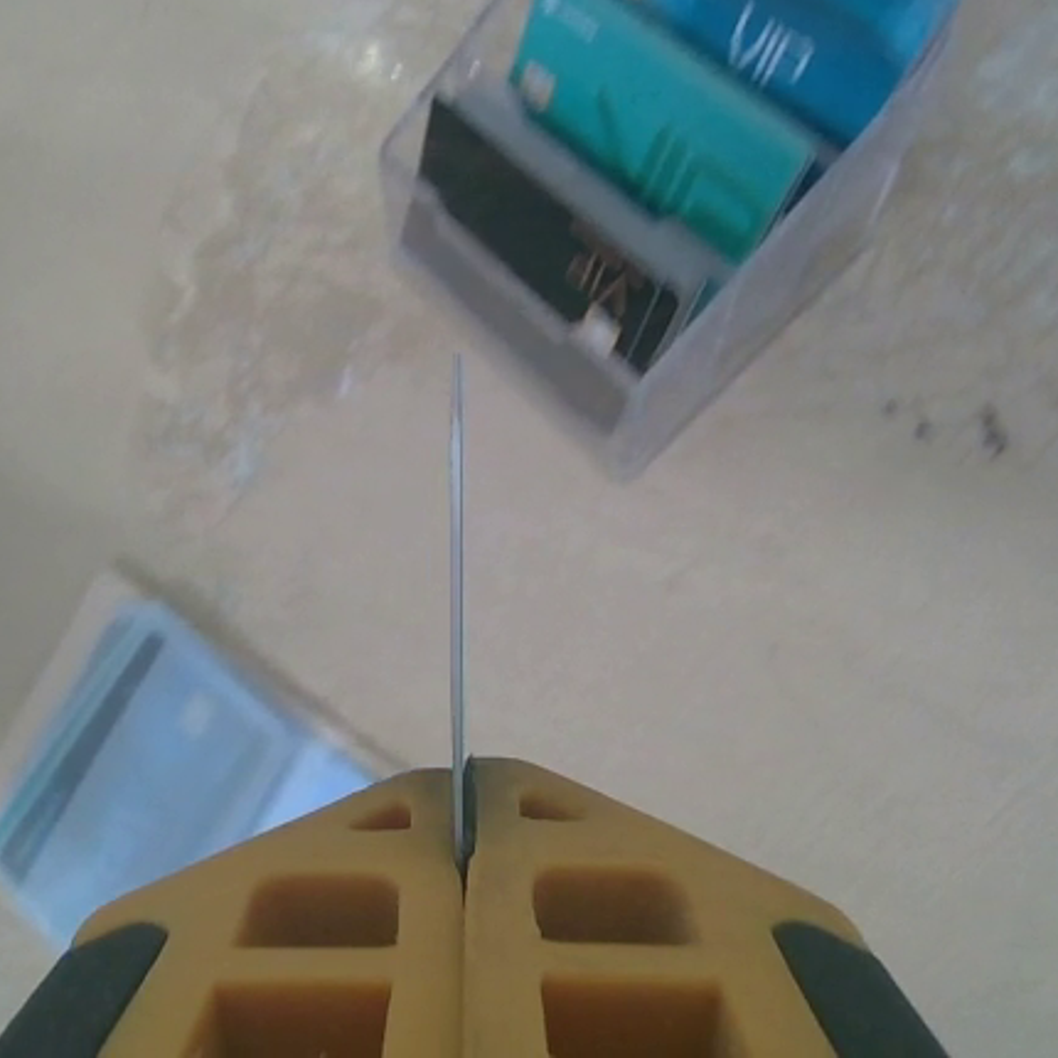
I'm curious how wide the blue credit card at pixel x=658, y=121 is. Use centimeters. About 3.5 centimetres
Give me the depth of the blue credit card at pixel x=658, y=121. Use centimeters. About 23.6 centimetres
